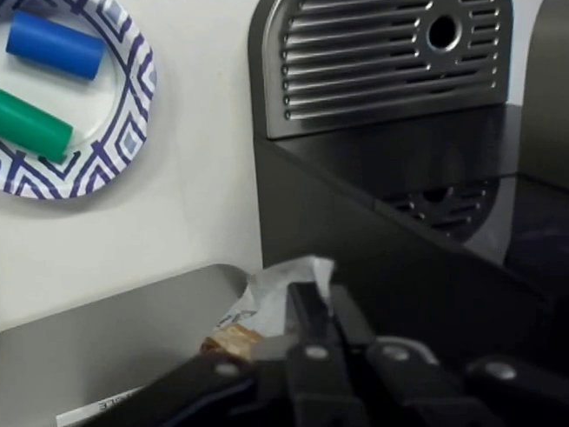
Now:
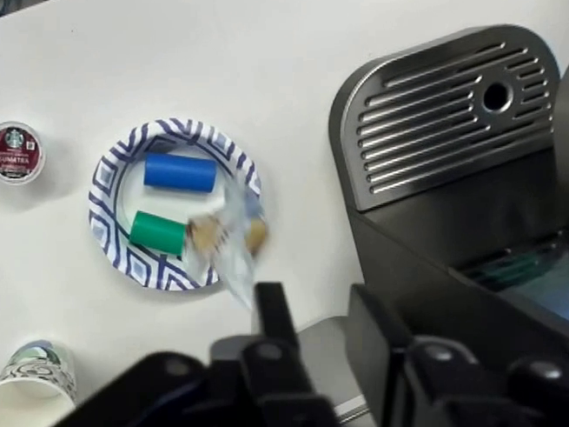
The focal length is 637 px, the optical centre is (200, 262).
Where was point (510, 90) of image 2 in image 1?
[459, 28]
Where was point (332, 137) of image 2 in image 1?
[251, 44]
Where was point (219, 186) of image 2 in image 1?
[103, 75]
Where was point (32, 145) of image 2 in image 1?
out of view
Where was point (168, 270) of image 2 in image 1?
[22, 171]
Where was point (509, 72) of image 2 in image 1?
[462, 6]
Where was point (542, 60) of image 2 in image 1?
[499, 0]
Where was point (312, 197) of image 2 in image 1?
[216, 115]
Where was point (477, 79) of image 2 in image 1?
[427, 5]
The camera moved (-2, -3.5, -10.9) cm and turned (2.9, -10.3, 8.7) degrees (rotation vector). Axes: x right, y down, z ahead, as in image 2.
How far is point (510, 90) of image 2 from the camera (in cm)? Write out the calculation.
In image 1: (459, 28)
Lens distortion: small
With the camera's turn undone = (459, 28) rotated by (-2.9, 10.3, -8.7) degrees = (557, -3)
Parallax in y = -3 - 90 = -93 px
Pixels from centre = -3 - 262 = -265 px
Depth = (focal length * move down - pixels from centre * move ahead) / parallax = (637 * (-3.5) - (-265) * (-10.9)) / (-93) = (-2229.5 - 2888.5) / (-93) = -5118 / (-93) = 55.0 cm
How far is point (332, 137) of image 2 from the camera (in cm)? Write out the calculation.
In image 1: (251, 44)
Lens distortion: small
With the camera's turn undone = (251, 44) rotated by (-2.9, 10.3, -8.7) degrees = (335, 60)
Parallax in y = 60 - 137 = -77 px
Pixels from centre = 60 - 262 = -202 px
Depth = (focal length * move down - pixels from centre * move ahead) / parallax = (637 * (-3.5) - (-202) * (-10.9)) / (-77) = (-2229.5 - 2201.8) / (-77) = -4431.3 / (-77) = 57.5 cm
